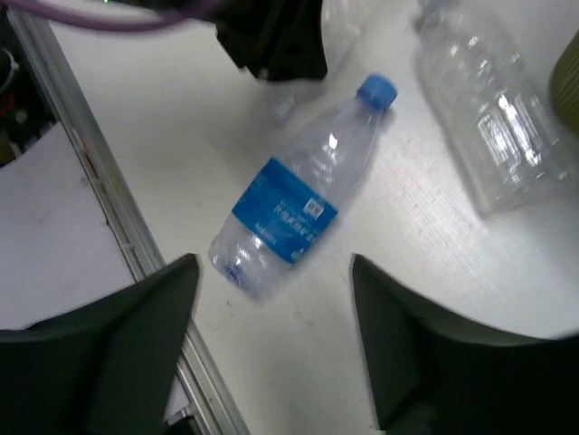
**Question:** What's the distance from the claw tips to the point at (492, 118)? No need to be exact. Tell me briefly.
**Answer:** About 11 inches straight-line.

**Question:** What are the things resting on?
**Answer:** They are on a smooth, pale surface with a metallic-looking edge.

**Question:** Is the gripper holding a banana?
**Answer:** No, the gripper isn't holding a banana.

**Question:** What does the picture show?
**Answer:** A clear plastic bottle with a blue cap and label lies between two dark gripper fingers, with another clear bottle nearby.

